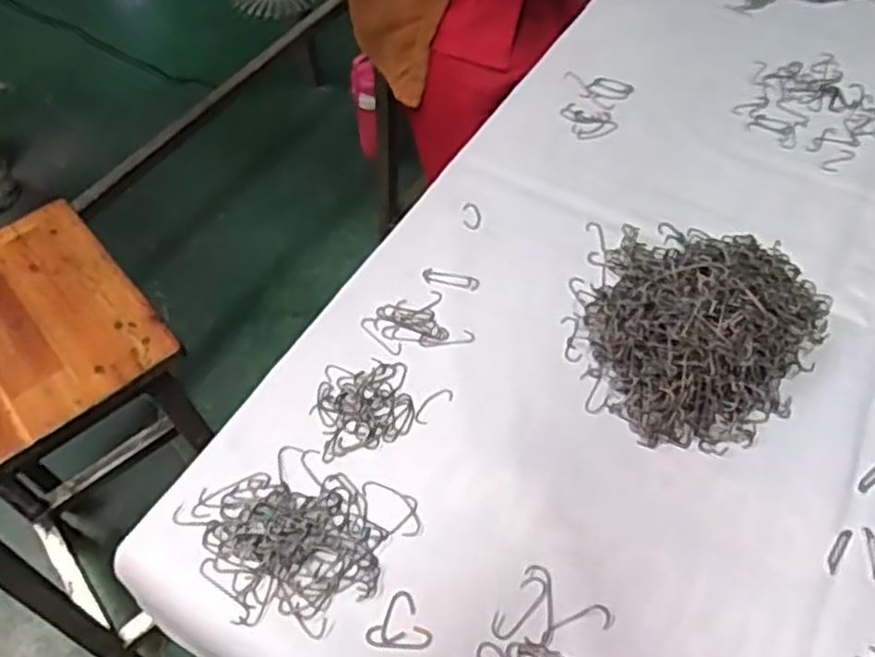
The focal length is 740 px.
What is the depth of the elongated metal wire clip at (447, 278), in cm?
59.8
